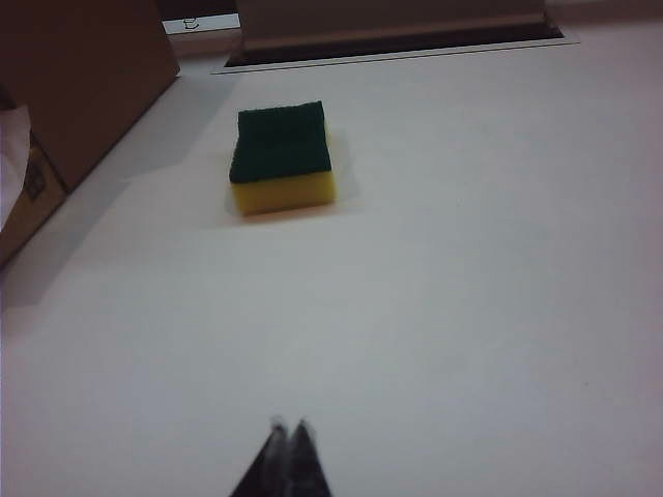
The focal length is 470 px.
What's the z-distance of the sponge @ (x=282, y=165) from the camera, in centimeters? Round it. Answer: 32 centimeters
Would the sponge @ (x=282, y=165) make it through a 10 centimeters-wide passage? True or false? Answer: True
